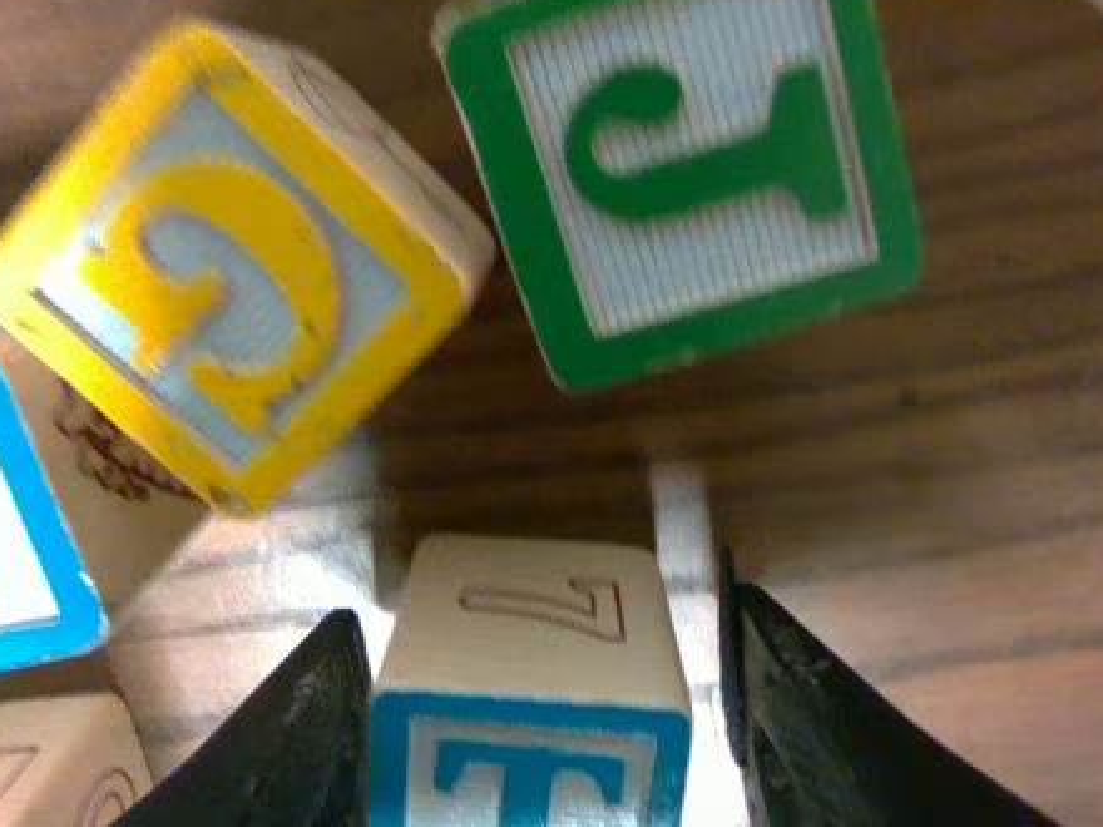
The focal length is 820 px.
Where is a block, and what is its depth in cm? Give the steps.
Location: (234, 264)
Endpoints: (85, 126), (386, 390)
Apparent span = √((386 - 85)² + (390 - 126)²) = 400 px
Physical span ≈ 3.1 cm
Distance from the camera = focal length · physical span / apparent span = 820 · 3.1 / 400 = 6.4 cm
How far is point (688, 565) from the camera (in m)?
0.10
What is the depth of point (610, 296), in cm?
6.4
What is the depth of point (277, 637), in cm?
10.9
